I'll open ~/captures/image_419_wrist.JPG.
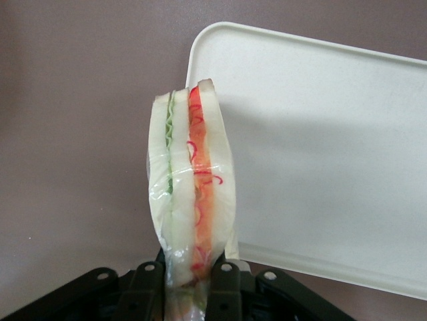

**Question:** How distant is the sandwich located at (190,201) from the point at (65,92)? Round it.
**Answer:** About 0.25 m.

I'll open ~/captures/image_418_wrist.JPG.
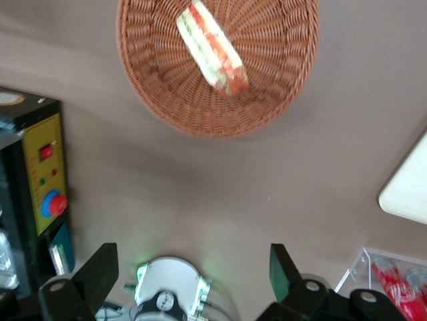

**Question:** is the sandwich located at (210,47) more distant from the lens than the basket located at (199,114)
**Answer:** No.

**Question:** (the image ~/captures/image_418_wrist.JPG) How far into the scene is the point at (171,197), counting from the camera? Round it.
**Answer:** About 0.58 m.

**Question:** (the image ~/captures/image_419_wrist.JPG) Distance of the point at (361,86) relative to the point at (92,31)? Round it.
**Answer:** About 0.28 m.

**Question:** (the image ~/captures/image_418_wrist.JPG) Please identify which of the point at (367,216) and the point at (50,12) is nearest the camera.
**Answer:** The point at (50,12).

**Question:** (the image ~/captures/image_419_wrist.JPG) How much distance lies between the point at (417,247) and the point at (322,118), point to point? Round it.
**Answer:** About 0.21 m.

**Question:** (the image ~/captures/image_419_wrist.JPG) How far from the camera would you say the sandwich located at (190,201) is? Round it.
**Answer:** About 0.13 m.

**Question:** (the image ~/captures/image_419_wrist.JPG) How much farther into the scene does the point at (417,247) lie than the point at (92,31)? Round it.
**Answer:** About 0.05 m.

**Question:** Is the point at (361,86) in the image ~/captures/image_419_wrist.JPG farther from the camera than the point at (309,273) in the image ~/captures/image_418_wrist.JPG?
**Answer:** No.

